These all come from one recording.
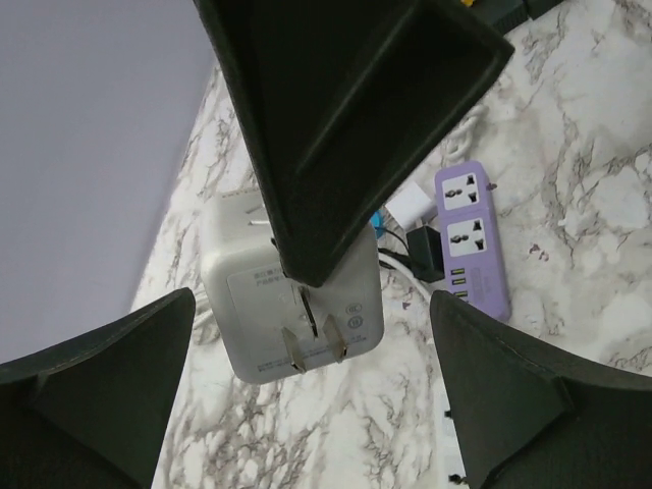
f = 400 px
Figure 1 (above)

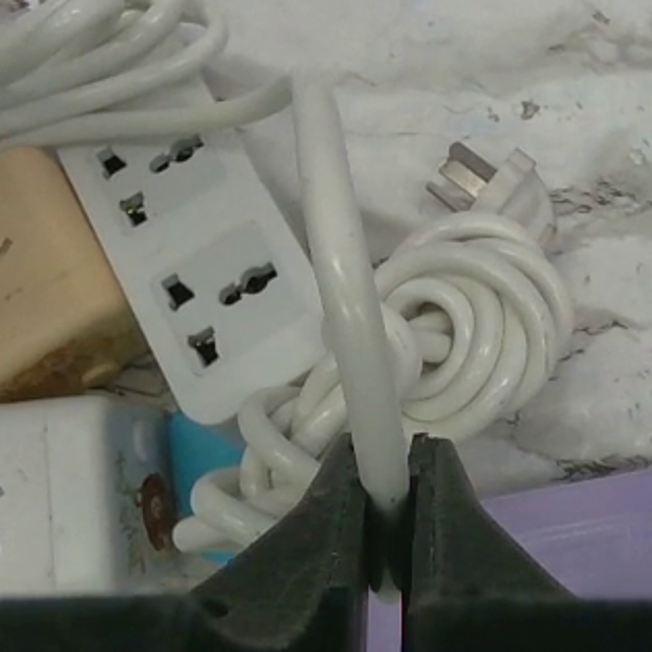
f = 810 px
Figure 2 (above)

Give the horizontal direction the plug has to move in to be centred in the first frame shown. left
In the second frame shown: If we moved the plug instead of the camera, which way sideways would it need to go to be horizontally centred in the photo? left
